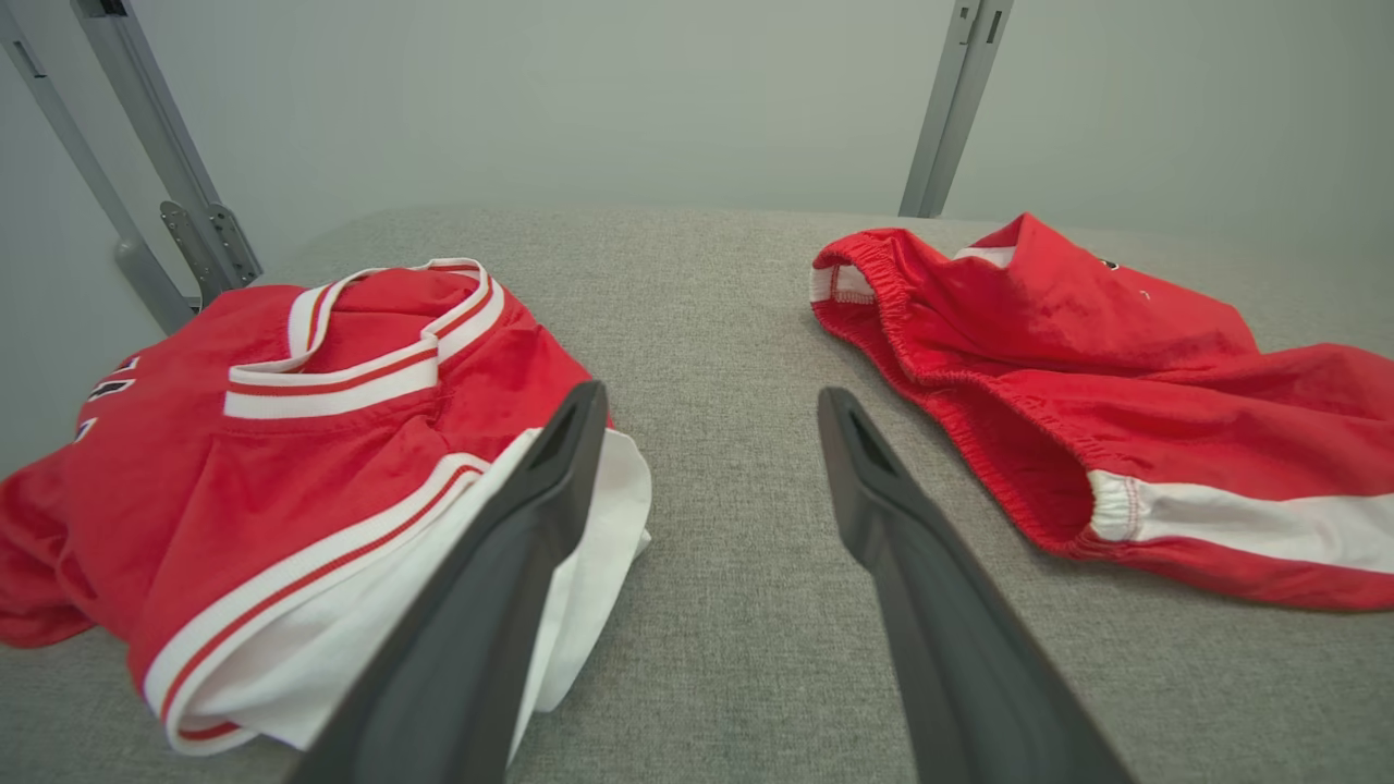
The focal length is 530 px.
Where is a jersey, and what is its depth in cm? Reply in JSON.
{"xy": [305, 437], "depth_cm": 17.1}
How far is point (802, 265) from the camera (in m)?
0.34
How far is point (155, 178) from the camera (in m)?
0.57
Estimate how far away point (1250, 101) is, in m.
0.61
